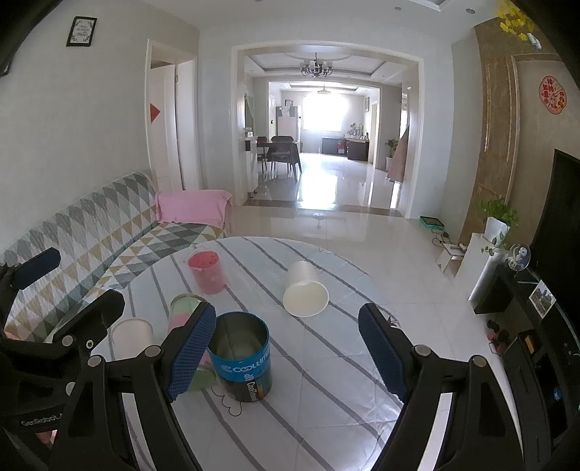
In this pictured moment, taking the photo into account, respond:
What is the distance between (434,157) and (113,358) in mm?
3023

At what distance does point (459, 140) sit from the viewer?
5.699ft

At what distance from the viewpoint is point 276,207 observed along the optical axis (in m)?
2.796

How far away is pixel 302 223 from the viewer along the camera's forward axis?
2.394m

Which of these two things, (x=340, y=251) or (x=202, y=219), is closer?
(x=202, y=219)

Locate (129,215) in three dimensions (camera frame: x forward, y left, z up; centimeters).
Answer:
(121.3, 103.8, 22.1)

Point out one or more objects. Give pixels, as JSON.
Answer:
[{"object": "blue can", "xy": [241, 355]}]

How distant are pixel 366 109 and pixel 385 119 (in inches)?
29.13

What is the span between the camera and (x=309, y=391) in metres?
0.240

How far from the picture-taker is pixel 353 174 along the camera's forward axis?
14.049ft

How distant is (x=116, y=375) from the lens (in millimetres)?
55

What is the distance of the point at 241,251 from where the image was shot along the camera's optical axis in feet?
1.719

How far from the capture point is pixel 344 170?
4434mm

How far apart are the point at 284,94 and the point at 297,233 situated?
176.23 inches

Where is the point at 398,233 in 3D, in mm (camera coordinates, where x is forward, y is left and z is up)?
(2183, -1202, 158)

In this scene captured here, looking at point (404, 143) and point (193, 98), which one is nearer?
point (193, 98)

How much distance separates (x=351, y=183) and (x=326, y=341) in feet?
12.640

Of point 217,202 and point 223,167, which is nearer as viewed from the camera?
point 217,202
